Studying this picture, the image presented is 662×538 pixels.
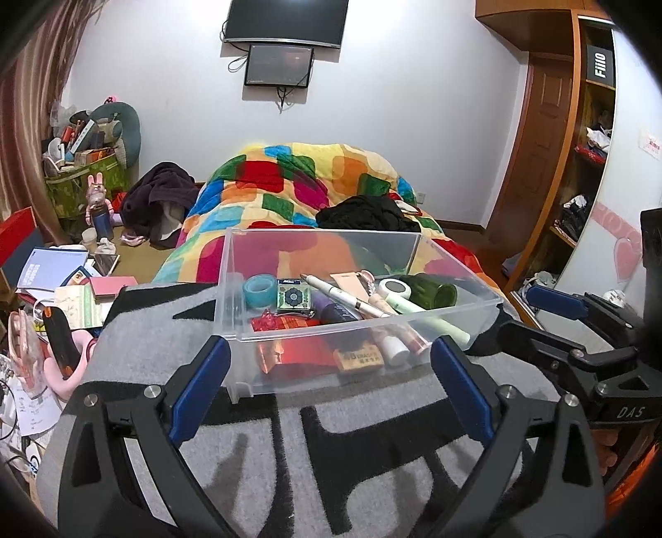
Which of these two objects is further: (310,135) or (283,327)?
(310,135)

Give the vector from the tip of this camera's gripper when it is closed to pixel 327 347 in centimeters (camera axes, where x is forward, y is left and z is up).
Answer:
(3.2, 0.3, -1.8)

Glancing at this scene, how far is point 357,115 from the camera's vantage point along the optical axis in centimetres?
152.7

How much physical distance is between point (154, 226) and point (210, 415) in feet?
2.842

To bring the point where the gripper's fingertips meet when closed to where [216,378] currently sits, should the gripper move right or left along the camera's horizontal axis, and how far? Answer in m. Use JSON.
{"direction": "left", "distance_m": 0.045}

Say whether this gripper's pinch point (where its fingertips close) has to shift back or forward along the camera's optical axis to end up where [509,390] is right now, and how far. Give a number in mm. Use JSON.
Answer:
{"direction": "back", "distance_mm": 72}

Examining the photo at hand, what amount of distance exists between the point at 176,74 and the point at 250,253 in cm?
172.4

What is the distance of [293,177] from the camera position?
80.9 cm

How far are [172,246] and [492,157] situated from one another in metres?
2.527

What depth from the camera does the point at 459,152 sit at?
5.961ft

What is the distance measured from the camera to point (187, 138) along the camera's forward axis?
135.4cm

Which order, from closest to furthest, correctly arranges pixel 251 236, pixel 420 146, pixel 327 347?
pixel 327 347 → pixel 251 236 → pixel 420 146

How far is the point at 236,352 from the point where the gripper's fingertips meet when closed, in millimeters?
59

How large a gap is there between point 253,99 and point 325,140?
0.577m

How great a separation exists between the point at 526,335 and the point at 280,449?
16.8cm

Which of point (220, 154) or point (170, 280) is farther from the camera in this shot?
point (220, 154)

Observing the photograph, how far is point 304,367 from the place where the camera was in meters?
0.169

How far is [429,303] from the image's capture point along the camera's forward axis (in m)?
0.265

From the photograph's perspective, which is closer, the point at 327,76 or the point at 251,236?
the point at 251,236

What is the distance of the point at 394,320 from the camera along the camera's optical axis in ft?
0.555

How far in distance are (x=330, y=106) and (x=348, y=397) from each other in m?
1.733

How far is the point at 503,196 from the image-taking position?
1.951 meters

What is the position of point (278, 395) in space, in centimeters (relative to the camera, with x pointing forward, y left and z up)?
(18.0, 4.2, -10.2)

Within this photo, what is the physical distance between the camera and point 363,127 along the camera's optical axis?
1586 mm

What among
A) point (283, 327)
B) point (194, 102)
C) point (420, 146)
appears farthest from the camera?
point (420, 146)

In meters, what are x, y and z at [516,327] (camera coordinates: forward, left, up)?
(0.104, -0.096, -0.031)

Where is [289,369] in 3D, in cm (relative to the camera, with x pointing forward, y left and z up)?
(16.5, 3.0, -7.1)
